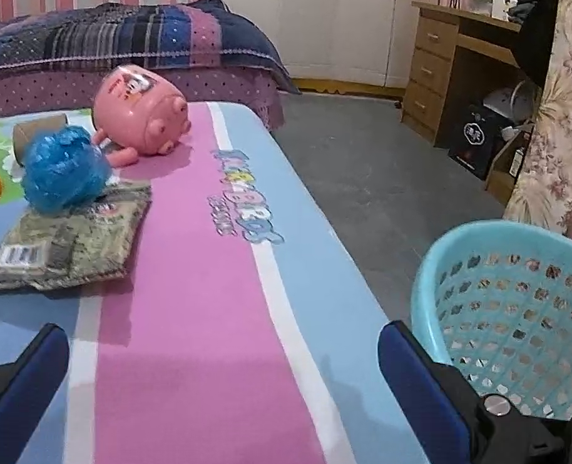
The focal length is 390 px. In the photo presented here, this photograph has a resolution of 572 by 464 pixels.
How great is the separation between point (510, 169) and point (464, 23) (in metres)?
0.731

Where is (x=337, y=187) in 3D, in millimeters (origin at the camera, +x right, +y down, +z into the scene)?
(190, -161, 1415)

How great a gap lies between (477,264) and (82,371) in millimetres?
287

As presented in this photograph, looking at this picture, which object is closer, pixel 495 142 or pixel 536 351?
pixel 536 351

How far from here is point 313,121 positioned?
2000mm

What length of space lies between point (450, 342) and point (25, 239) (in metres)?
0.350

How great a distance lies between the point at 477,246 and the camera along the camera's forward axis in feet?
0.912

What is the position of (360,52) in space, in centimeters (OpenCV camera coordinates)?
(55.5, -122.1, 243.3)

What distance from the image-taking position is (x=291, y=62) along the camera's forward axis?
2.379 m

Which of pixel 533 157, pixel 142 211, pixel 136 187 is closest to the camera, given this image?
pixel 142 211

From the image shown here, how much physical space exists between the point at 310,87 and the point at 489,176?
4.586ft

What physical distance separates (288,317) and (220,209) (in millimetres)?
104

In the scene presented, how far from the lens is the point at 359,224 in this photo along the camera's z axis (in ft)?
4.048

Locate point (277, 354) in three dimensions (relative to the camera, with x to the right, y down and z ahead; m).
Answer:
(-0.003, 0.060, 0.183)

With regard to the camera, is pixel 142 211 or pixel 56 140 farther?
pixel 142 211

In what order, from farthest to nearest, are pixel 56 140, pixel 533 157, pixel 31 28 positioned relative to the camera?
pixel 31 28, pixel 533 157, pixel 56 140

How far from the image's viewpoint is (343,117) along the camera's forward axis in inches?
84.01

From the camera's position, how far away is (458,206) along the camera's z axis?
1.424 meters

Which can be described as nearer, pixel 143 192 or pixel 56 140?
pixel 56 140

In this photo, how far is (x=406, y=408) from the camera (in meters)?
0.093

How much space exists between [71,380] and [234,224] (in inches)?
5.81

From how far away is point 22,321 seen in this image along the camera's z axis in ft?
0.552

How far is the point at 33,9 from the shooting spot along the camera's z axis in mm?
2129
